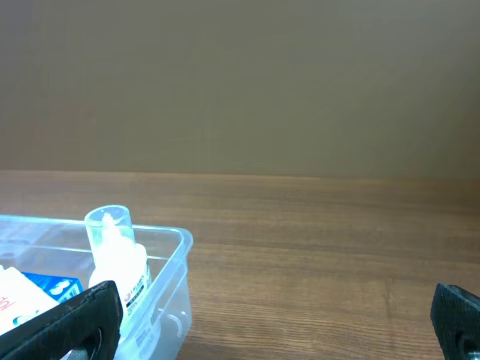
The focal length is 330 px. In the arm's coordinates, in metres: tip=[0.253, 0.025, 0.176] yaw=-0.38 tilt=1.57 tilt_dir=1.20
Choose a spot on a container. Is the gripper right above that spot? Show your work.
Container: at (40, 245)
Spot straight below the gripper: below the picture
Error right in the picture ≈ -0.258 m
Error up in the picture ≈ 0.199 m
Picture right, in the arm's axes = (cos(yaw), sin(yaw)) = (cos(-0.38), sin(-0.38)) = (0.929, -0.371)
Picture up, in the arm's axes = (-sin(yaw), cos(yaw)) = (0.371, 0.929)
Move = error right * picture right + error up * picture up = -0.258 * (0.929, -0.371) + 0.199 * (0.371, 0.929) = (-0.166, 0.281) m
Goal = tip + move = (0.253, 0.025) + (-0.166, 0.281) = (0.087, 0.306) m
Length of the move = sqrt((-0.166)^2 + 0.281^2) = 0.326 m
Lined up (within 0.02 m)? 0.326 >= 0.02, so no
